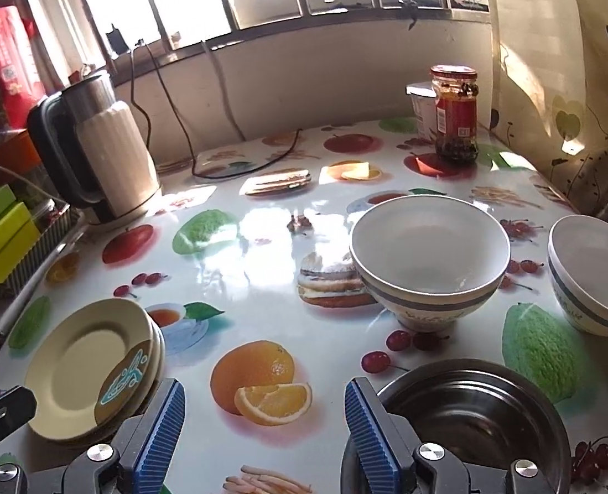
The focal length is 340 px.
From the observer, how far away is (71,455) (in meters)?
0.186

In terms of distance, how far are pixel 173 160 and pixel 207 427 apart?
588 millimetres

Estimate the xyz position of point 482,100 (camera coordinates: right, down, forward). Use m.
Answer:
(0.369, -0.307, 0.582)

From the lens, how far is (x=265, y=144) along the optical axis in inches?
23.97

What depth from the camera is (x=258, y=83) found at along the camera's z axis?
0.616 metres

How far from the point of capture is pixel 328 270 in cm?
31.1

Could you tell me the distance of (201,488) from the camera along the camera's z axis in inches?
6.63

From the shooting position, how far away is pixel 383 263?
24.3cm

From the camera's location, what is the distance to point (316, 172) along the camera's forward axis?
1.571 feet

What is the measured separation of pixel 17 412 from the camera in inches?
4.10

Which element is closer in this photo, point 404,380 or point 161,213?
point 404,380

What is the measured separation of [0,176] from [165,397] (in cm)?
66.8

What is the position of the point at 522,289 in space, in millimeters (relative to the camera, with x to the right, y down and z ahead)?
(193, 29, 253)

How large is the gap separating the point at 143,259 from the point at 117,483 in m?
0.361

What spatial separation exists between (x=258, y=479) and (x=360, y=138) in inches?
20.54

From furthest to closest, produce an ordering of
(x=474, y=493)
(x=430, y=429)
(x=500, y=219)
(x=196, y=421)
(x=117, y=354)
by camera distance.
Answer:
(x=500, y=219)
(x=117, y=354)
(x=196, y=421)
(x=430, y=429)
(x=474, y=493)

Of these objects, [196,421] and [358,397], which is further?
[196,421]

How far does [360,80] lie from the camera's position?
607mm

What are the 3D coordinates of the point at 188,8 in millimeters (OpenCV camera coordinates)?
(-206, -493, 533)

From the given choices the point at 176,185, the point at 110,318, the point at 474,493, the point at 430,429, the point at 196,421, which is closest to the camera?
the point at 474,493

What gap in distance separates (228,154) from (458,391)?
0.556m

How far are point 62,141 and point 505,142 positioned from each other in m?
0.716

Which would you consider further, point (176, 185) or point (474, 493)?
point (176, 185)
